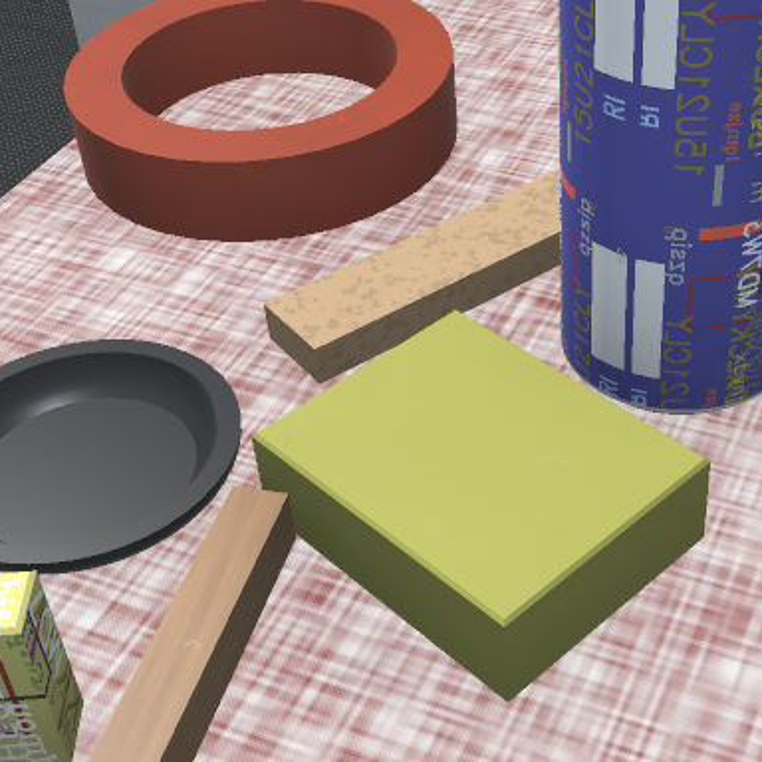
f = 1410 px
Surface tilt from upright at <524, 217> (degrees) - 90°
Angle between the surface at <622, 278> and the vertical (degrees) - 0°
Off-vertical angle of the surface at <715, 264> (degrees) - 0°
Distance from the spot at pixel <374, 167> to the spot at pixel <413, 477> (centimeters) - 12.5 centimeters
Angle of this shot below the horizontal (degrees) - 40°
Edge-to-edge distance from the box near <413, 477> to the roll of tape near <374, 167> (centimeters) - 7.3 centimeters
